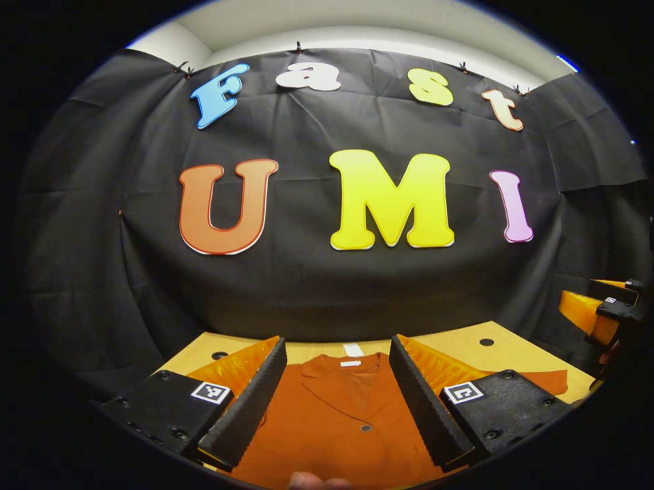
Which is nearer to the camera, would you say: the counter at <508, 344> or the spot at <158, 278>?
counter at <508, 344>
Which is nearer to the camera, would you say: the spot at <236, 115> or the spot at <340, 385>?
spot at <340, 385>
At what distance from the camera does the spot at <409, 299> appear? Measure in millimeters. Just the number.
579
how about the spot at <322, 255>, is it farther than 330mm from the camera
Yes.
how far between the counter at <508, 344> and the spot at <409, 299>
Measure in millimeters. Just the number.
428
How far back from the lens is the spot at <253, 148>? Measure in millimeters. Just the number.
569
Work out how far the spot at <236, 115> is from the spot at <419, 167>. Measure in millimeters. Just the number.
621
